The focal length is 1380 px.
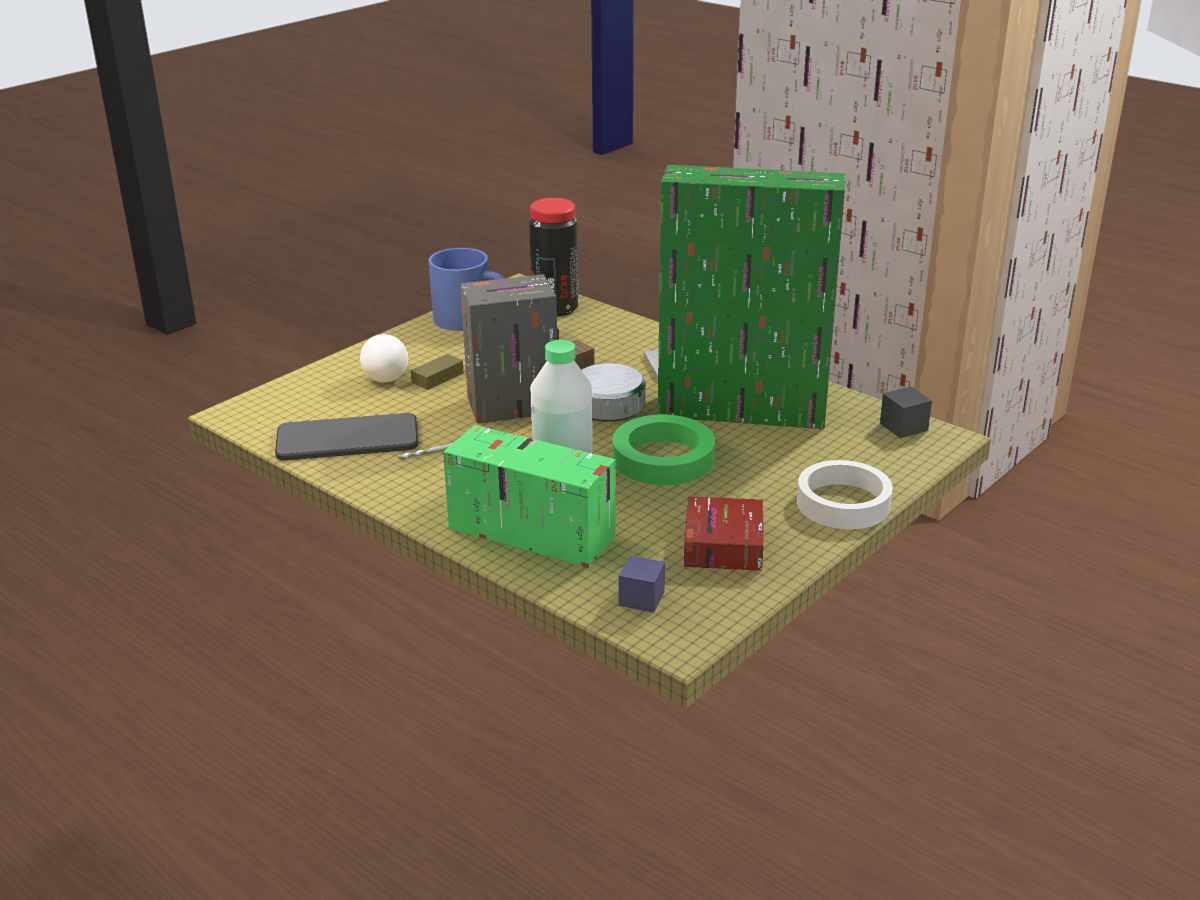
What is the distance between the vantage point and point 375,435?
152.0 cm

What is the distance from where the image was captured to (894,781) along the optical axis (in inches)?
83.35

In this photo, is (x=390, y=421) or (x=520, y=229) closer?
(x=390, y=421)

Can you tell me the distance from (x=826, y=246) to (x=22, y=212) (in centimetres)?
356.1

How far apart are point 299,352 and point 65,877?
1693mm

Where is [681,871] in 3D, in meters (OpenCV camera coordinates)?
(0.116, 0.602, 1.965)

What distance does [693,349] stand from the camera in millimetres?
1517

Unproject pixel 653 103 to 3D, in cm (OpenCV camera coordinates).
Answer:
(20.5, -132.7, 527.1)

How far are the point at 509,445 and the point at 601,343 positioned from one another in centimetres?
43.0

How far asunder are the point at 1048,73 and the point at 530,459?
1.528 metres

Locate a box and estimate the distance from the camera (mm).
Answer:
[505,343], 1516 mm

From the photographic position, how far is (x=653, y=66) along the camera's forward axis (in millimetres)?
5735

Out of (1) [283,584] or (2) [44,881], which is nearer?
(2) [44,881]

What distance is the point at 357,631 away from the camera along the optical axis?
8.043ft

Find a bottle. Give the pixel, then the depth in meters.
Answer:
(562, 400), 1.381 meters

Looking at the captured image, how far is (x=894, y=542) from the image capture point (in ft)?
8.794

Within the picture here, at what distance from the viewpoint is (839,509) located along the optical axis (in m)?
1.356

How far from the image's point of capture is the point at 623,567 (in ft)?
4.113

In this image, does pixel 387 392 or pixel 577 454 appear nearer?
pixel 577 454
